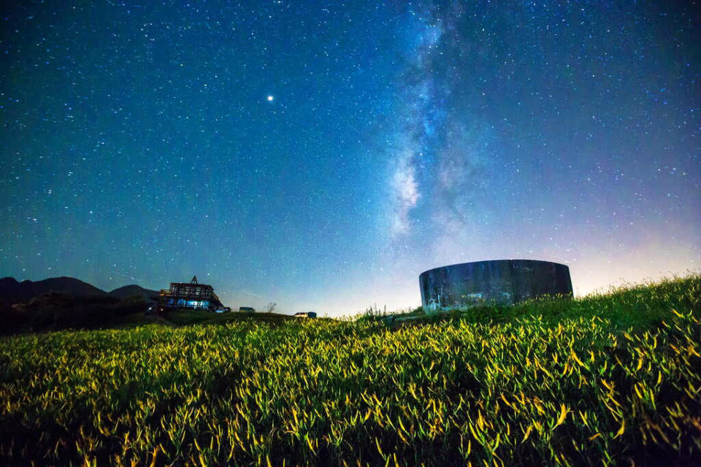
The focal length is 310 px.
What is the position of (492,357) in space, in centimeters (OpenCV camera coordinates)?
(148, 129, 321)

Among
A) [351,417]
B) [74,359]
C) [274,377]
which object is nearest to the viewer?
[351,417]

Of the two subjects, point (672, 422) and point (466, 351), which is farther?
point (466, 351)

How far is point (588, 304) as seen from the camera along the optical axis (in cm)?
677

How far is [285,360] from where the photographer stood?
4117mm

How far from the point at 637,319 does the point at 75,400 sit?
7345 mm

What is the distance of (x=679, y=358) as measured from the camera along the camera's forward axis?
8.20 feet

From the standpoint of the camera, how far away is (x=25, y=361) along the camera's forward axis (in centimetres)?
591

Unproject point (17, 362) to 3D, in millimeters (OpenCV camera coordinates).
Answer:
(-6161, 2382, 5680)

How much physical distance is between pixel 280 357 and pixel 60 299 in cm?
2136

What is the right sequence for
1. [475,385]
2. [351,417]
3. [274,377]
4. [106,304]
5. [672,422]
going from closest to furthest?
1. [672,422]
2. [351,417]
3. [475,385]
4. [274,377]
5. [106,304]

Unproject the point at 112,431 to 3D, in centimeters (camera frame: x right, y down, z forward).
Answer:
(-195, 163, 252)

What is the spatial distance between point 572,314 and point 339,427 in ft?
18.9

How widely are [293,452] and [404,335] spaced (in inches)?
128

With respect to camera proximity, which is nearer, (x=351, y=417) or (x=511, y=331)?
(x=351, y=417)

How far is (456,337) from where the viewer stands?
4383 millimetres

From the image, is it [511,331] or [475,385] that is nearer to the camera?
[475,385]

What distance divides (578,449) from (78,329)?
18.1 metres

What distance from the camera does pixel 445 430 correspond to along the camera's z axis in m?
2.02

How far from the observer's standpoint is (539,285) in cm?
1125

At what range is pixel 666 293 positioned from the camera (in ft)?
19.3

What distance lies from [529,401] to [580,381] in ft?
2.05

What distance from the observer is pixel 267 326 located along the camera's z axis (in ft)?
29.9
